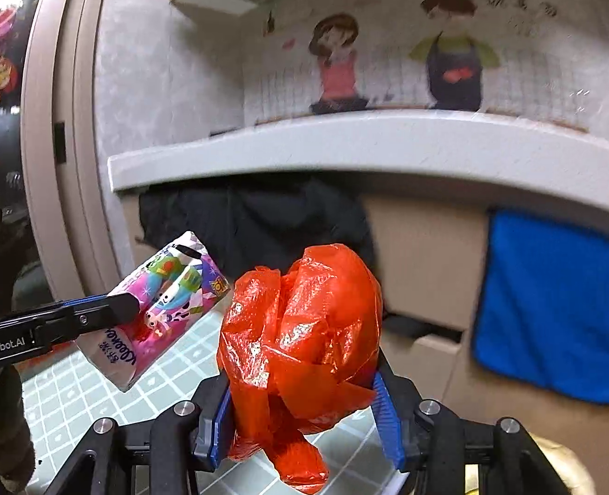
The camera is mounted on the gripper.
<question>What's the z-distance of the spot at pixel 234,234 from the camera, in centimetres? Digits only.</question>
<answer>40.8</answer>
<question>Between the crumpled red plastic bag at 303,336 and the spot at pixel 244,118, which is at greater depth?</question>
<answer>spot at pixel 244,118</answer>
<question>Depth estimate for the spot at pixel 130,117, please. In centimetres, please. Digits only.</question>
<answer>74.6</answer>
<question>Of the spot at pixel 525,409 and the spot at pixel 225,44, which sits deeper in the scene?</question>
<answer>spot at pixel 225,44</answer>
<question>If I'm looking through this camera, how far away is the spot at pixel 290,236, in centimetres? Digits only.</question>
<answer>36.4</answer>
